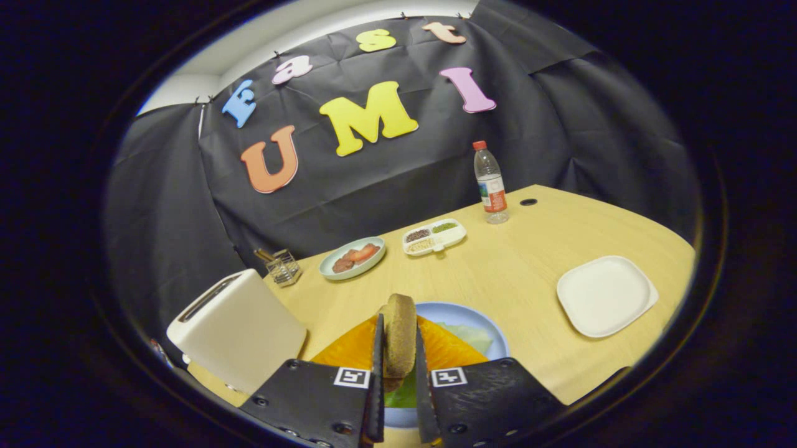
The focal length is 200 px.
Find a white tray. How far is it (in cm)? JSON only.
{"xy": [449, 237], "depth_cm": 47.3}
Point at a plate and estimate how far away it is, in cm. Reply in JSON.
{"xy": [325, 268], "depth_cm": 52.5}
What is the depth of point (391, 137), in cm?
71.1
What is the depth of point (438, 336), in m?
0.103
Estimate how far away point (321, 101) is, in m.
0.647
